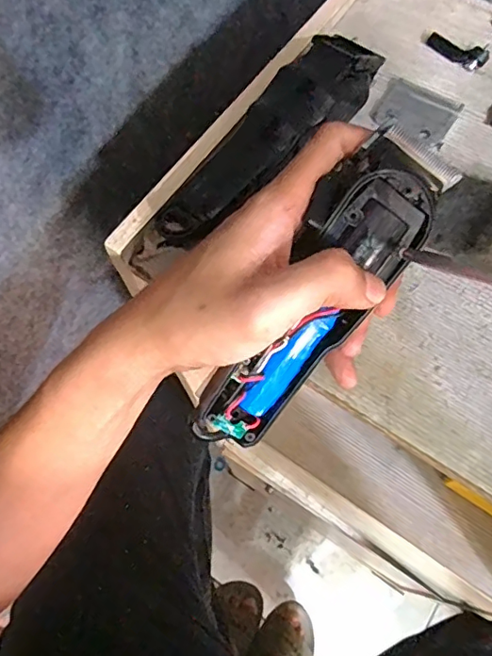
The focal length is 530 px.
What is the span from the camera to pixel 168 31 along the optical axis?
0.463 m

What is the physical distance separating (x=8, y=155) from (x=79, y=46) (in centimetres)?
9.6

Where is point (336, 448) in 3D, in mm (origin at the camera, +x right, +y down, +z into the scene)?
(91, 120, 526)

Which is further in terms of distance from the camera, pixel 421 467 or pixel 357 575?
pixel 357 575

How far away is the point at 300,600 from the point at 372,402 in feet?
2.921

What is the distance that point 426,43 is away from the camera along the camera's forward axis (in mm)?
359

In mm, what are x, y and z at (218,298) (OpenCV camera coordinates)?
(-12, -13, 222)

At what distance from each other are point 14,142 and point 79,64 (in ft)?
0.257

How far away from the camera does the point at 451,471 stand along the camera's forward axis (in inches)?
10.00

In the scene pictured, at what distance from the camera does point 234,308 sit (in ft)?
0.712

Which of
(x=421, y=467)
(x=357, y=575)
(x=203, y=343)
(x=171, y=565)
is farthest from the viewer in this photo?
(x=357, y=575)

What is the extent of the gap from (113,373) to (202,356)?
0.165 feet

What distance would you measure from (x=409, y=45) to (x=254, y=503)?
94.5 centimetres

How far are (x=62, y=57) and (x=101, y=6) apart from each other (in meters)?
0.049

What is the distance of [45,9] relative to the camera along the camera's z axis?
0.349m

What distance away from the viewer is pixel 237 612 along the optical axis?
2.965 ft

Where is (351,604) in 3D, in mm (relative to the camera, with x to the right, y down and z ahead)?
(199, 523, 994)

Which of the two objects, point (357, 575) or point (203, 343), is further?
point (357, 575)

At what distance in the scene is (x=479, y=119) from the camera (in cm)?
33.2

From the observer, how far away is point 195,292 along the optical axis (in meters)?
0.229

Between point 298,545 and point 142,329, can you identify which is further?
point 298,545

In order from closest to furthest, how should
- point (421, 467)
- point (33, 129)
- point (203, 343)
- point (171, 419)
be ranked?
point (203, 343) < point (33, 129) < point (421, 467) < point (171, 419)

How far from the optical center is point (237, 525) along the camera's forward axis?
109.7 centimetres
